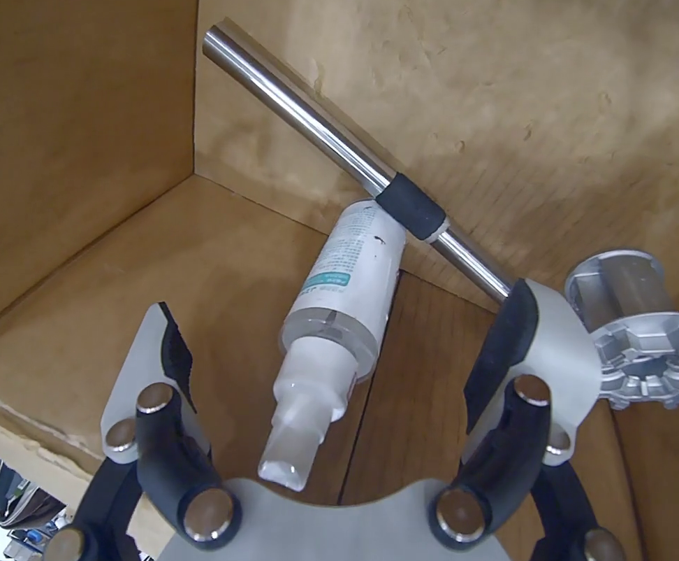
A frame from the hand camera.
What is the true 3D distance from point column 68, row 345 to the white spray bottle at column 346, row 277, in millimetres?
106 millimetres.

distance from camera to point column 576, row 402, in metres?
0.077 metres.

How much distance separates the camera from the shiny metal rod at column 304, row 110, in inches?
6.1 inches.

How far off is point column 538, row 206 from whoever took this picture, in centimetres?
16.1 centimetres.

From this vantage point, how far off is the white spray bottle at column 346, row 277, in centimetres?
13.7 centimetres.

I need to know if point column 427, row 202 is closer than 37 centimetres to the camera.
Yes.

